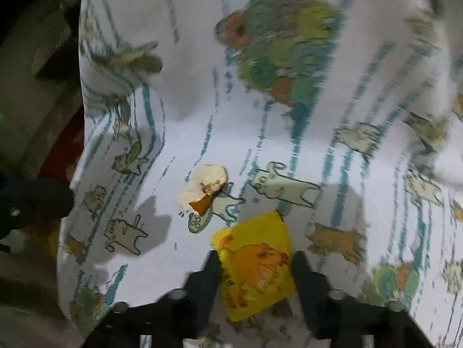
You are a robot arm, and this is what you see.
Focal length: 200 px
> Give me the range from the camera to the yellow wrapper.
It's 11.7 centimetres away.
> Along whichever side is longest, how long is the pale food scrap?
I'd guess 4.6 centimetres.
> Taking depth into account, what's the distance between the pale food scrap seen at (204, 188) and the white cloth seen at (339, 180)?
Straight line: 10.7 centimetres.
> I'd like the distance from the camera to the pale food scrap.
I'd say 15.4 centimetres.
